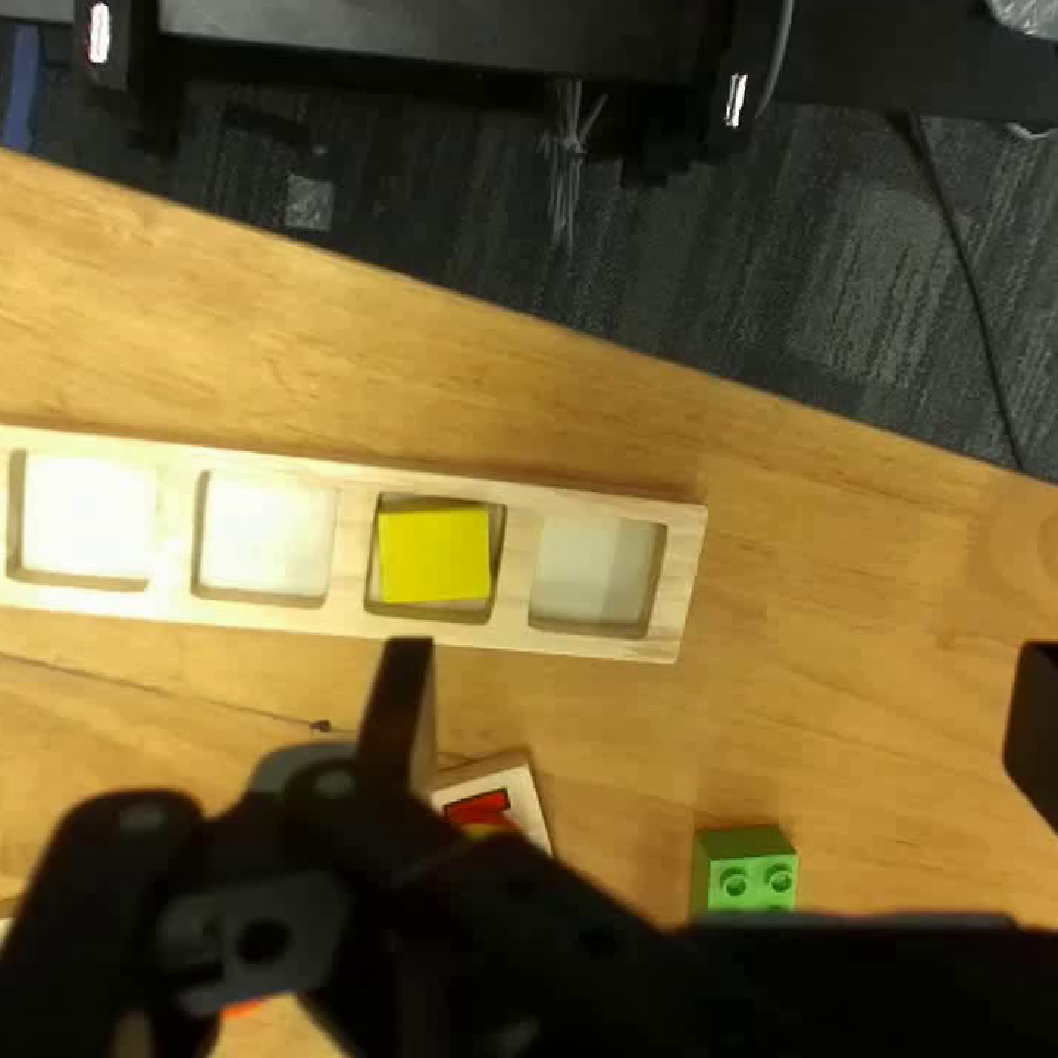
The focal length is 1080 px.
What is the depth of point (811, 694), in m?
0.36
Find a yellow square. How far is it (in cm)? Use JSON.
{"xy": [432, 541], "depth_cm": 31.6}
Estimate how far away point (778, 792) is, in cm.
37.3
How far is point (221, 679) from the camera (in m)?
0.33
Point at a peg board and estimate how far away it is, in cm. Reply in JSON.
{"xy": [125, 523], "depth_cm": 31.4}
